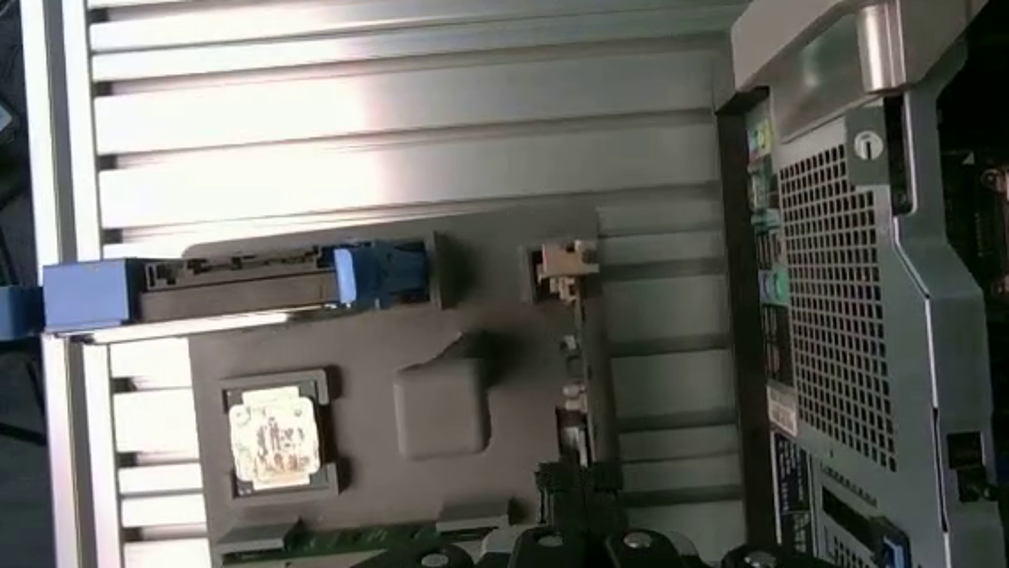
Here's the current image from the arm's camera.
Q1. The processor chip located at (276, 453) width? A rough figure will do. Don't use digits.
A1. Four centimetres.

